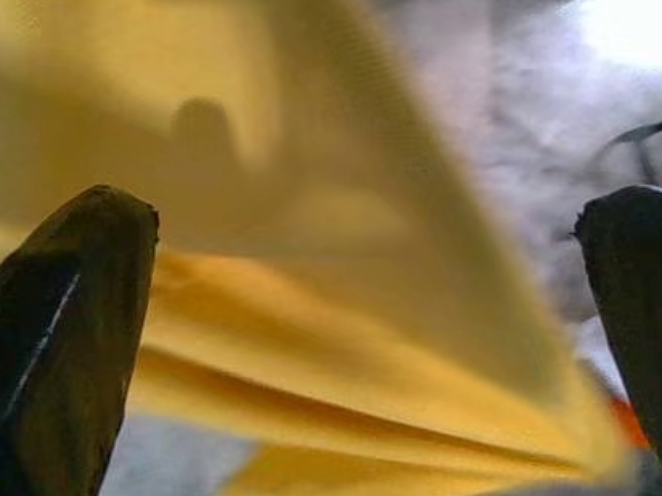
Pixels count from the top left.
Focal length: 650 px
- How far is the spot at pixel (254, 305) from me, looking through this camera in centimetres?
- 12.3 cm or so.
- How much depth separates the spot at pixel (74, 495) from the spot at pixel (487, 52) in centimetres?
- That's about 103.5 cm.
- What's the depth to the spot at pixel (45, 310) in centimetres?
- 6.4 cm, roughly.
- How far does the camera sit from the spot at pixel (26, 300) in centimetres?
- Looks like 6.6 cm.
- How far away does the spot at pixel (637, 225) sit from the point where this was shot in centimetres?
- The spot at pixel (637, 225) sits about 8.8 cm away.
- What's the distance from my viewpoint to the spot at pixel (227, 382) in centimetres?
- Around 12.7 cm.
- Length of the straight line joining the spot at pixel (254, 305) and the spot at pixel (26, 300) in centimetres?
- About 6.0 cm apart.
